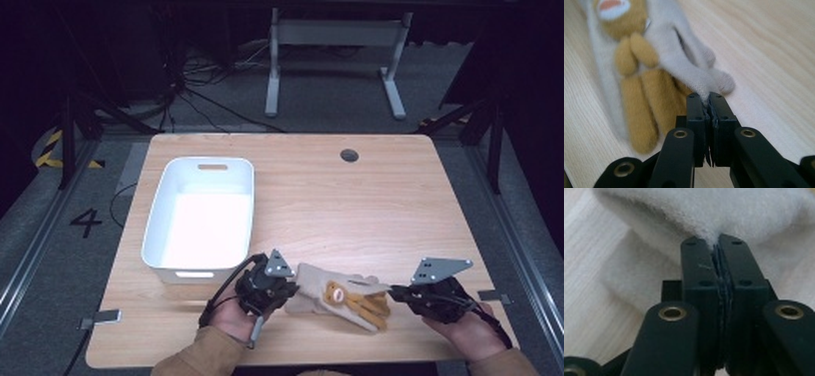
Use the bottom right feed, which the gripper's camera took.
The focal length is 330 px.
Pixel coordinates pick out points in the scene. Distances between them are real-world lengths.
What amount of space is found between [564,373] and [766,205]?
0.314 ft

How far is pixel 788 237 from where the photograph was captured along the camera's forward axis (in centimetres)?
17.3

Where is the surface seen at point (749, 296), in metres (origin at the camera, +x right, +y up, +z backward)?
(0.015, -0.004, -0.082)

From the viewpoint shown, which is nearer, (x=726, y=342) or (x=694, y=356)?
(x=694, y=356)

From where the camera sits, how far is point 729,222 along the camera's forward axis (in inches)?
4.65

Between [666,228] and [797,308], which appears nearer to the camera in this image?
[797,308]

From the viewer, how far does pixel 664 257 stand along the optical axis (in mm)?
164

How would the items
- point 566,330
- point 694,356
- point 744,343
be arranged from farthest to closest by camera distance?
point 566,330, point 744,343, point 694,356

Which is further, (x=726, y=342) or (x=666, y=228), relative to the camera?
(x=666, y=228)

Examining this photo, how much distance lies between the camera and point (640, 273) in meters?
0.161

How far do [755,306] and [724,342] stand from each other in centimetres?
1.3

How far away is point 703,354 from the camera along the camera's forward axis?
0.276ft

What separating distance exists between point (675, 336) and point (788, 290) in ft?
0.370

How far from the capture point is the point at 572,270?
16.0 cm

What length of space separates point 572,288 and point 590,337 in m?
0.026

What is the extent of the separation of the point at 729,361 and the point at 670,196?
0.188 feet

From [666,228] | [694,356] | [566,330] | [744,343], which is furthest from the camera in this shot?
[566,330]

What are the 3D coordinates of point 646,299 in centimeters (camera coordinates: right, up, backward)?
(-2.0, -0.8, -15.5)

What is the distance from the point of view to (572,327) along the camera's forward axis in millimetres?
151

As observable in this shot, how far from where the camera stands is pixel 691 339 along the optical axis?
6.8 cm

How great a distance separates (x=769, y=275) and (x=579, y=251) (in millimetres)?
98

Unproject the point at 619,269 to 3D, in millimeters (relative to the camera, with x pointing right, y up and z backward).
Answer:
(-35, 6, -162)

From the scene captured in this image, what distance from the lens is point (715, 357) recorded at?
86 millimetres
